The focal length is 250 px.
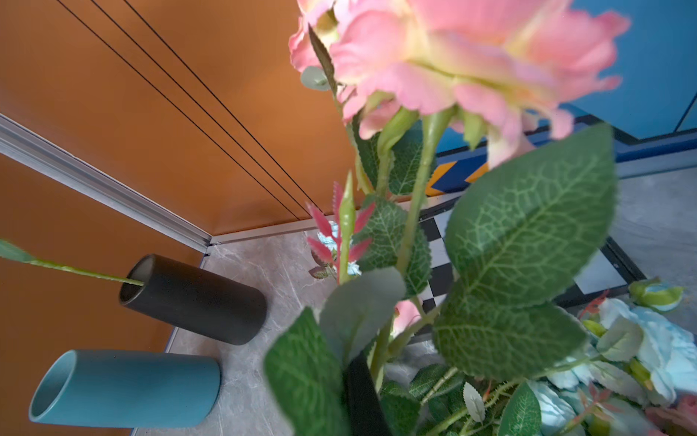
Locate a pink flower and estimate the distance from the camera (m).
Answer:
(456,52), 0.062 m

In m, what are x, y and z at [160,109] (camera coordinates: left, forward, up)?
(0.287, 0.367, 0.154)

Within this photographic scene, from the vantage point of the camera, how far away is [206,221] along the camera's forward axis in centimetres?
66.2

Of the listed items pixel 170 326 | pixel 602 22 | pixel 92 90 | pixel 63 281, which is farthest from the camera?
pixel 170 326

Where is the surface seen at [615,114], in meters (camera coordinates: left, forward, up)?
(-0.321, 0.303, 0.116)

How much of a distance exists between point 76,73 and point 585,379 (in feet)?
2.22

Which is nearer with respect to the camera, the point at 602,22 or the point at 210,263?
the point at 602,22

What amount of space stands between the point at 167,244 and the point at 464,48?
2.588 ft

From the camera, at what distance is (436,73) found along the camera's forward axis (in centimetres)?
6.8

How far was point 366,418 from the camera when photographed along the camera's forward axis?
0.06m

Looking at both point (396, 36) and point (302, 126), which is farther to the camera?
point (302, 126)

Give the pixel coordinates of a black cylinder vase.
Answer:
(195,299)

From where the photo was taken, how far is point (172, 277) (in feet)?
1.13

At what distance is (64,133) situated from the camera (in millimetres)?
434

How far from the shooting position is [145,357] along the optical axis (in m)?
0.37

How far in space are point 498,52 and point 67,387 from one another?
1.581 feet

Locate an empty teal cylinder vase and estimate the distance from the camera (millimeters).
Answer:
(125, 387), 330 millimeters

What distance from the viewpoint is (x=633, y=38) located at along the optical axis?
0.24m

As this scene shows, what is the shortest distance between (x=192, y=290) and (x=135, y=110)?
27.3 cm

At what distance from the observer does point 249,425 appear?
392mm
